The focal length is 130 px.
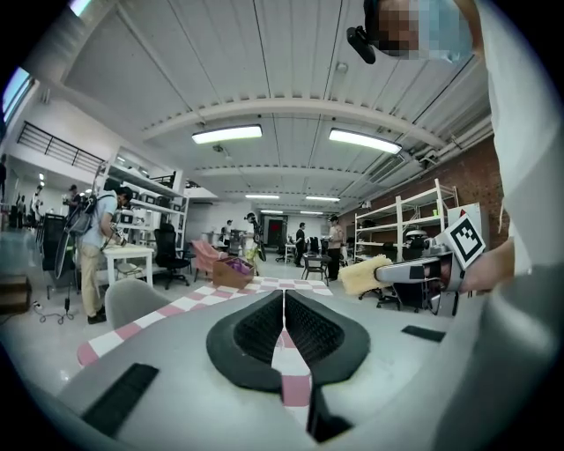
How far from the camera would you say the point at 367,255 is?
153.38 inches

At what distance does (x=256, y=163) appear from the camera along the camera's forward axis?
330.2cm

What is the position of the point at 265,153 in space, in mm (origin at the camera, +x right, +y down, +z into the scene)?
(-405, -1672, 2860)

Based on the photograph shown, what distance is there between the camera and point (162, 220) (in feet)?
12.743

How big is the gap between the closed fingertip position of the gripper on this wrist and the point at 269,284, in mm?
625

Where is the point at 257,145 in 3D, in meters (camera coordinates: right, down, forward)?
(-0.542, -1.707, 2.570)

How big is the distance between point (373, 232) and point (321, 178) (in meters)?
2.521

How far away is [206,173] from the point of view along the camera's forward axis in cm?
357.0

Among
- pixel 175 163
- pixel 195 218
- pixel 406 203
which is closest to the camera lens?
pixel 406 203

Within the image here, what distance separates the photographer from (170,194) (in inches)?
100.96

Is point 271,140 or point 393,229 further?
point 393,229

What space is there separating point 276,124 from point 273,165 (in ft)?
4.608

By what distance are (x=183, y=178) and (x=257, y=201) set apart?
281.6 centimetres

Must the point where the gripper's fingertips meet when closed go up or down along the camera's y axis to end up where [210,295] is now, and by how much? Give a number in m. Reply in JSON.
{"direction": "down", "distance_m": 0.232}

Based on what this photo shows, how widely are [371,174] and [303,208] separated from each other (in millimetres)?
2837

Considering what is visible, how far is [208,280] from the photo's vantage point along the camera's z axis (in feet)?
8.308

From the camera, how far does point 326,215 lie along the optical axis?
17.981ft

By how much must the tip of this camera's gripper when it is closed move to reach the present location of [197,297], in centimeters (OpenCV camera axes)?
(-33.9, 22.7, 31.8)

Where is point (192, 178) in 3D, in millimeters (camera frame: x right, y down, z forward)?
(-2936, -1530, 3698)

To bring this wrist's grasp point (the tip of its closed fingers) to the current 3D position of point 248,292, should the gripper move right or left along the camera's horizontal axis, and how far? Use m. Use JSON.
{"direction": "left", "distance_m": 0.167}

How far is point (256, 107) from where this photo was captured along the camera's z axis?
144.1 cm

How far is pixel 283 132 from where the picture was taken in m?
2.164

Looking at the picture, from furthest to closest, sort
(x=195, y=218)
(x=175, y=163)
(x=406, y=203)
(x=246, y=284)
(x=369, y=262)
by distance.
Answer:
(x=195, y=218) > (x=175, y=163) > (x=406, y=203) > (x=246, y=284) > (x=369, y=262)

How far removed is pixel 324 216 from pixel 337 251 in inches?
98.65

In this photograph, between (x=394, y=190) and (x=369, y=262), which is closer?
(x=369, y=262)

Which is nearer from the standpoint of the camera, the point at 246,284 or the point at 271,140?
the point at 246,284

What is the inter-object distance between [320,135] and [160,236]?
351.6cm
